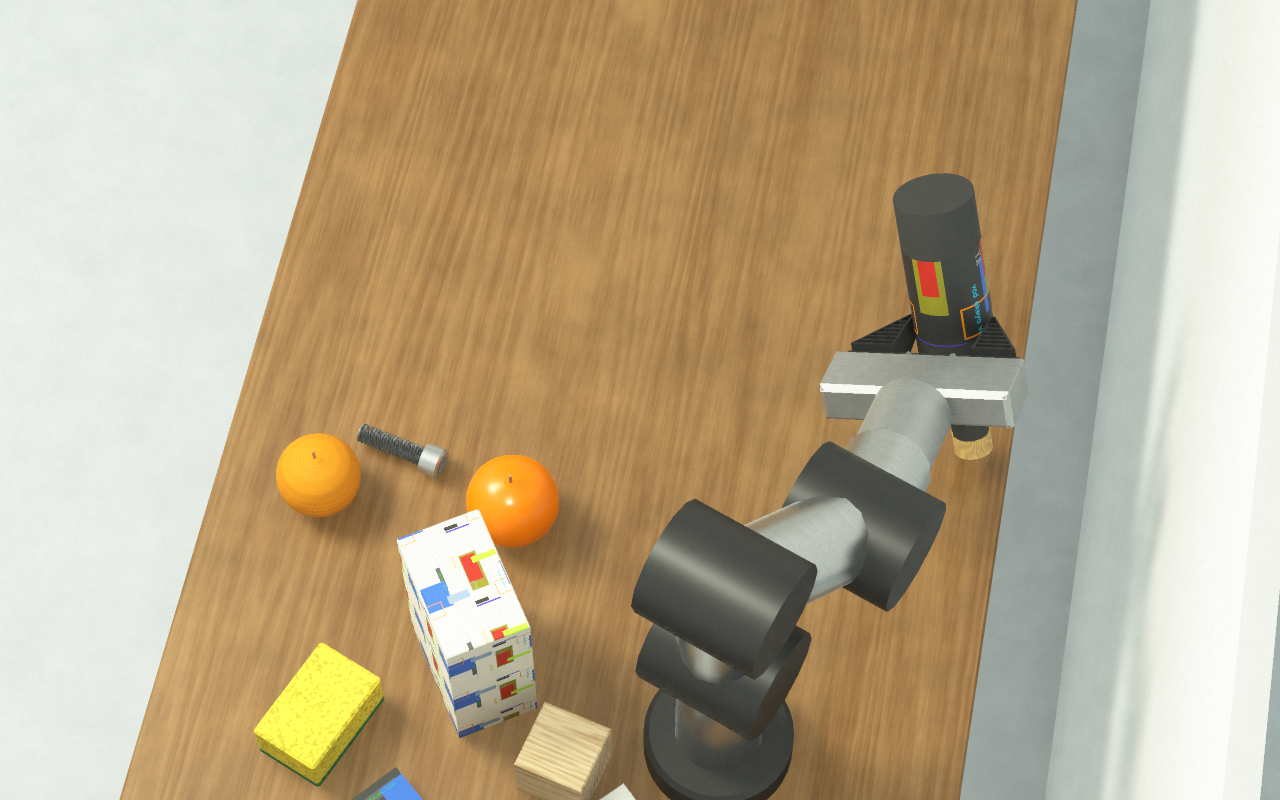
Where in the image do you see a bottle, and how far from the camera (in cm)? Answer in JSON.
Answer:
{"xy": [945, 277], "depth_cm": 205.7}

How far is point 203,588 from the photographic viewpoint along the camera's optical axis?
2150 millimetres

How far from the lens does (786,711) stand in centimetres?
206.5

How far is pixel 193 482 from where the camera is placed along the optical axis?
2947mm

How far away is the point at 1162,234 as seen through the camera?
8.279 feet

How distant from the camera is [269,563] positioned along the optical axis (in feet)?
7.087

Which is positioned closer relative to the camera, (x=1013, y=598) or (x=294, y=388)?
(x=294, y=388)

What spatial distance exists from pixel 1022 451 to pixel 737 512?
2.788ft

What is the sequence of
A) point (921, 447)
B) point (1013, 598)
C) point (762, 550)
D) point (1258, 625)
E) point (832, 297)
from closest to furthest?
point (1258, 625)
point (762, 550)
point (921, 447)
point (832, 297)
point (1013, 598)

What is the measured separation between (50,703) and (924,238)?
3.949 ft

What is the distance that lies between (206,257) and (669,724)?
1.202 metres

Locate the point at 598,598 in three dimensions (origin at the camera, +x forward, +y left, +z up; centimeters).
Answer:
(214.6, 3.2, -15.2)

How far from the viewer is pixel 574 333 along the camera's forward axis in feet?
7.403

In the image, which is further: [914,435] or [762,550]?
[914,435]

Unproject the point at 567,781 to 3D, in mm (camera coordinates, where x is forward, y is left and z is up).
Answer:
(2019, 52, -276)

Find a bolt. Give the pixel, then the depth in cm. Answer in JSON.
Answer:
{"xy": [406, 450], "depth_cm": 218.5}

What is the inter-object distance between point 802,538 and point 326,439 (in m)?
0.467

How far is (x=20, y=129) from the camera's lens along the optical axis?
3158 mm

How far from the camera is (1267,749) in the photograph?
9.197 ft
